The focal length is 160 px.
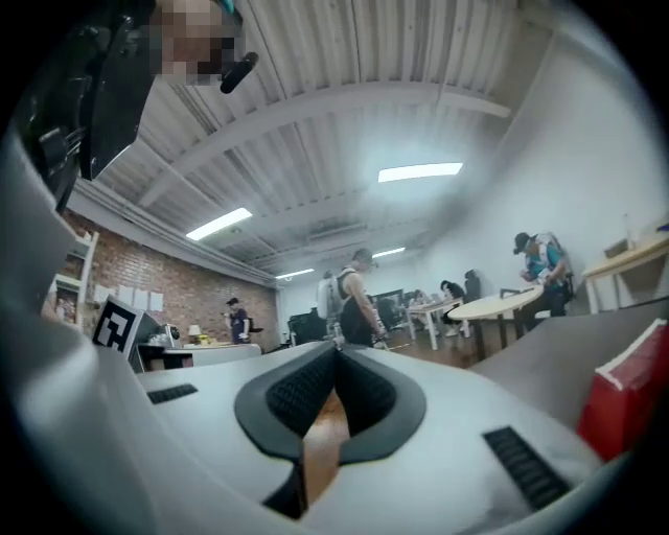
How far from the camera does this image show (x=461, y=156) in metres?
1.968

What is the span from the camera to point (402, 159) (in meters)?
2.055

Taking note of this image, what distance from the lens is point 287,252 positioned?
4.109m

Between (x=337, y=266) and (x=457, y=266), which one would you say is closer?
(x=457, y=266)

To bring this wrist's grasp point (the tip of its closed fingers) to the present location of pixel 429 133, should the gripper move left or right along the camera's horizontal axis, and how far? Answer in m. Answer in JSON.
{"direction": "right", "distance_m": 1.318}

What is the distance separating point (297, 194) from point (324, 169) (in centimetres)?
64.3

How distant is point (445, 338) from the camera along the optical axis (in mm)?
2649

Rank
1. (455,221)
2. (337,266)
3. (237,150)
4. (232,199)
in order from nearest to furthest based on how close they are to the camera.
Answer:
1. (237,150)
2. (232,199)
3. (455,221)
4. (337,266)

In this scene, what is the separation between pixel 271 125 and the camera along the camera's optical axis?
3.760 feet

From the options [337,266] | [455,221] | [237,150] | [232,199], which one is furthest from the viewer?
[337,266]

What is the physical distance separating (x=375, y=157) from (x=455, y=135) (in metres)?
1.312

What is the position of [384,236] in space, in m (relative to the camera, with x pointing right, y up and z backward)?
(1.390, 0.723, -4.236)

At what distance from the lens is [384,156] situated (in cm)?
198.2

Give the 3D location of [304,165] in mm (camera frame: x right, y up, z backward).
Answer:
(-403, 1337, -1955)

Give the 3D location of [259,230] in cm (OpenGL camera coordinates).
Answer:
(-145.8, 63.5, -290.2)

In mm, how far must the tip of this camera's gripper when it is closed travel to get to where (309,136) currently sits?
2136

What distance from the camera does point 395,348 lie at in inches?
118.57

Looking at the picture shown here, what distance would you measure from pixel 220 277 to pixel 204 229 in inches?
77.82

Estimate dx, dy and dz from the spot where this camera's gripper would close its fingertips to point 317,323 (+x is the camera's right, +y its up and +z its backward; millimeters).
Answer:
(-283, -995, -2503)

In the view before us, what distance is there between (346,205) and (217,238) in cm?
274.1

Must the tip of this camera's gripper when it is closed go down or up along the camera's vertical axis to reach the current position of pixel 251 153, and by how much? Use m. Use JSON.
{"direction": "up", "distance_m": 1.394}

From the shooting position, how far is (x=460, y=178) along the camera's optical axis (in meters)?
2.442

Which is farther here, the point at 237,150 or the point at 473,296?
the point at 473,296

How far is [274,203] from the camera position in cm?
252.2

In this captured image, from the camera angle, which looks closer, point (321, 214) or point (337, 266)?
point (321, 214)

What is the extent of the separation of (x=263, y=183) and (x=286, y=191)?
1.291ft

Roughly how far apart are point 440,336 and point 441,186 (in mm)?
3163
